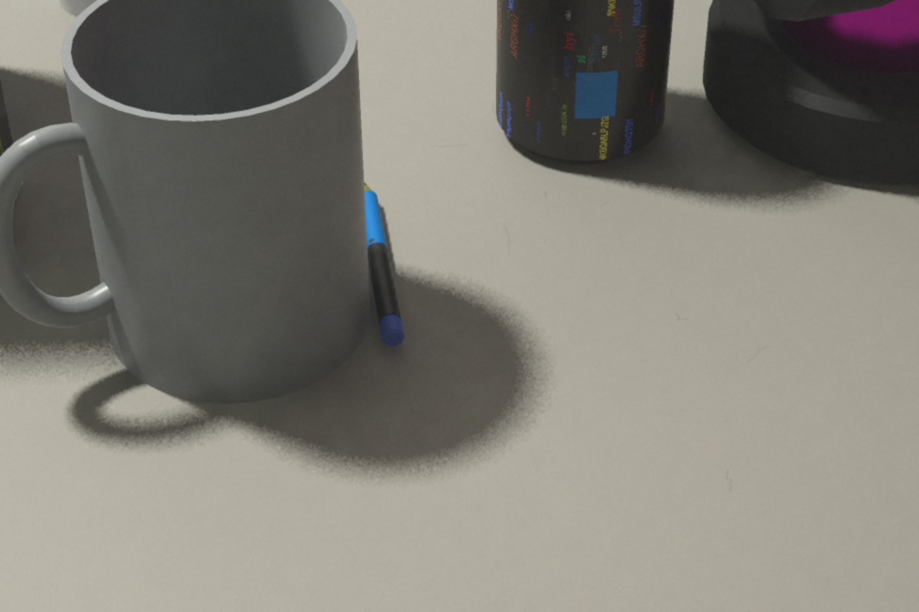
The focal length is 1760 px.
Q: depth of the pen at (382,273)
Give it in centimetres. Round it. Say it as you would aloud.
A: sixty-two centimetres
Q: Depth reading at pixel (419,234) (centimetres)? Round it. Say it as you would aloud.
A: sixty-five centimetres
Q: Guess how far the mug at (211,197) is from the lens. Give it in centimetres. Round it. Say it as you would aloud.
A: fifty-three centimetres
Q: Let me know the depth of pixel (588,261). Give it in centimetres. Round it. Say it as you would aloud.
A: sixty-four centimetres
